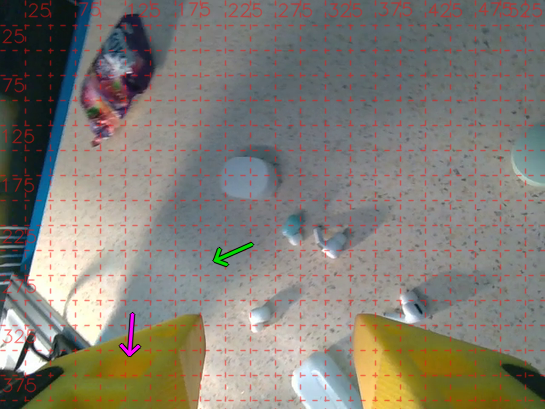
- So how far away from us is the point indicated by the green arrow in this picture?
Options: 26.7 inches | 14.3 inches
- 14.3 inches
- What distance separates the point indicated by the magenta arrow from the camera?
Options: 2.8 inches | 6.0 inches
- 2.8 inches
